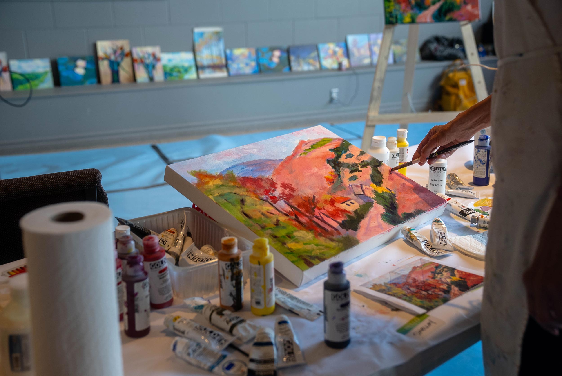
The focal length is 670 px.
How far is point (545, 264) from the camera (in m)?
0.992
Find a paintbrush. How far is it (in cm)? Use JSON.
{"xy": [434, 154], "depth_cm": 166.5}
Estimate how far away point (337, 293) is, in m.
1.127
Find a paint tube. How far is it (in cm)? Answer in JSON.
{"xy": [223, 318], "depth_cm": 119.0}
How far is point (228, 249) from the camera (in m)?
1.211
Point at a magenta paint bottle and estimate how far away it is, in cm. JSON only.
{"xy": [136, 297], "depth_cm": 115.6}
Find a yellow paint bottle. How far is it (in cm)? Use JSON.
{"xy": [262, 278], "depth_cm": 121.2}
